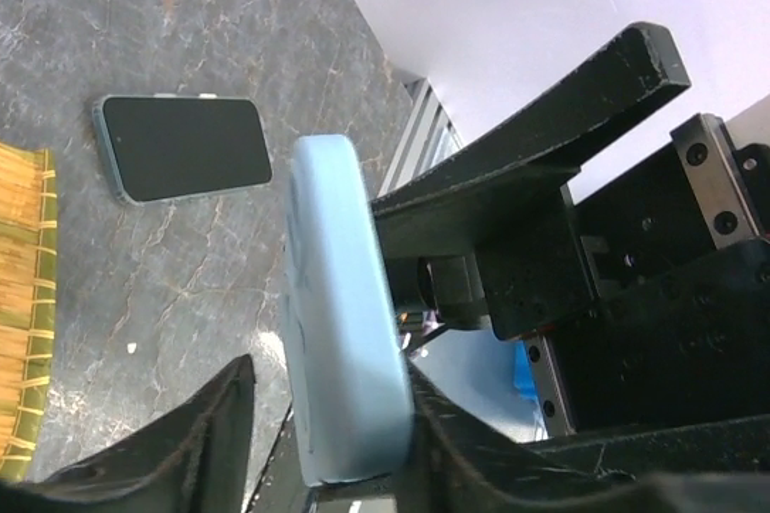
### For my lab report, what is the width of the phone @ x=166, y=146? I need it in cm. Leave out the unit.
7.2

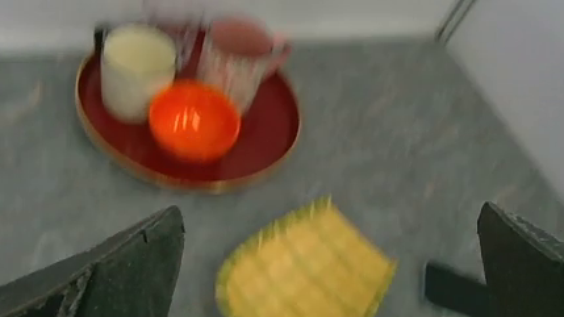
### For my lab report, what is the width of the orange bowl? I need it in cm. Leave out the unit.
11.2

